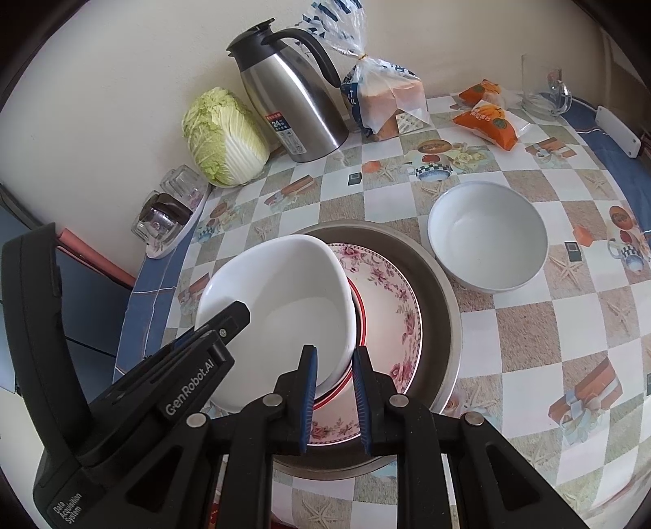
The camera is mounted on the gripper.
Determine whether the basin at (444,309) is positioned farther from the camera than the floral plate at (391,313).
No.
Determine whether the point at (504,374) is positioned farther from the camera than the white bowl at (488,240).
No.
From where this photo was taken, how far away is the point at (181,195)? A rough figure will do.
55 cm.
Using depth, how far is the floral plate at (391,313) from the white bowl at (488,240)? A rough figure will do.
13 cm.
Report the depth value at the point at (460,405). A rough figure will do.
18 cm.
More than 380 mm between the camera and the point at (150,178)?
Yes.
